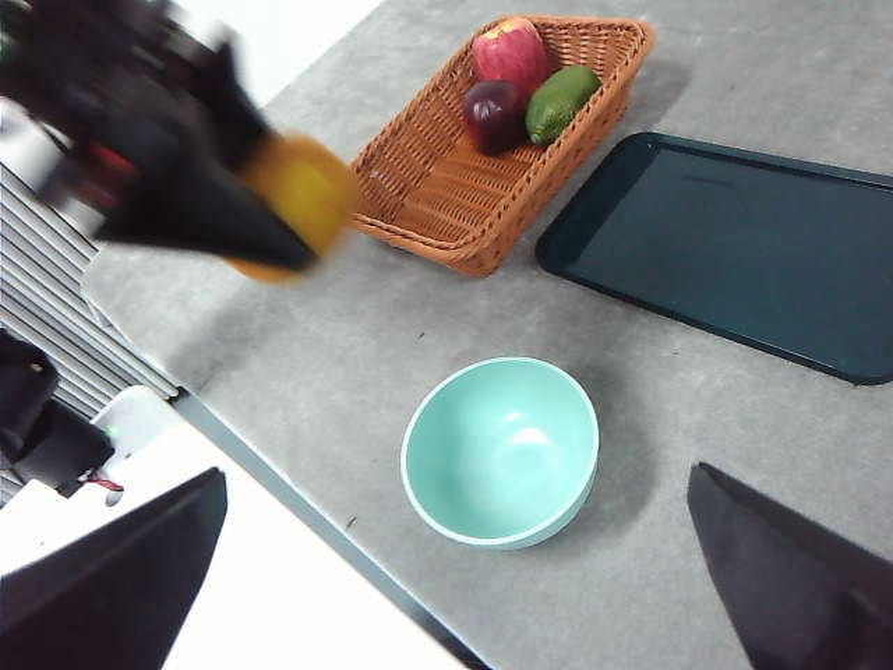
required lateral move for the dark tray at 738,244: Right.
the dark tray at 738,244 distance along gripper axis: 0.339 m.
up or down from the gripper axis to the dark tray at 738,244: Down.
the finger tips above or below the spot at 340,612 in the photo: Above.
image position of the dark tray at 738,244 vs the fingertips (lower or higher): Higher.
